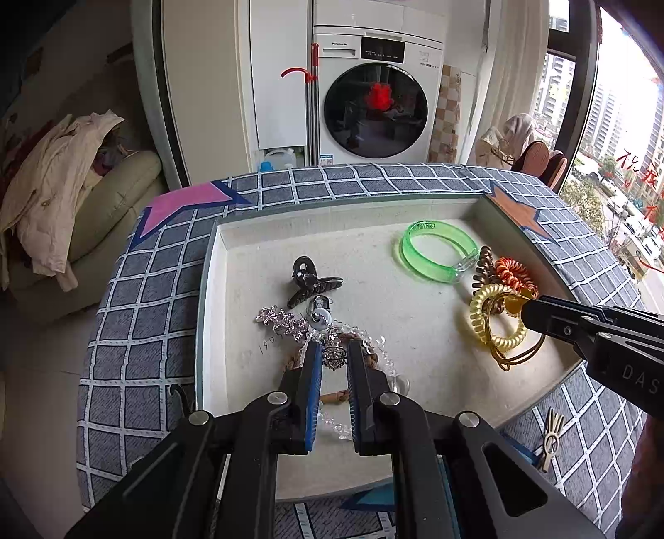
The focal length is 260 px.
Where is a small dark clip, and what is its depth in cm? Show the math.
Position in the image: (305, 275)
Endpoints: (299, 257), (315, 294)
Span in pixels = √((315 - 299)² + (294 - 257)²) = 40 px
Physical span ≈ 3.0 cm
Depth = focal length · physical span / span in pixels = 260 · 3.0 / 40 = 19.5 cm
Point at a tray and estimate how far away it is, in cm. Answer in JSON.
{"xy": [351, 240], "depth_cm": 23.7}
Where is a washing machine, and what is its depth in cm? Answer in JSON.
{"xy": [379, 81], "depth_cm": 86.3}
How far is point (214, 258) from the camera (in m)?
0.190
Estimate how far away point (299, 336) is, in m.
0.161
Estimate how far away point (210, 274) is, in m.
0.174
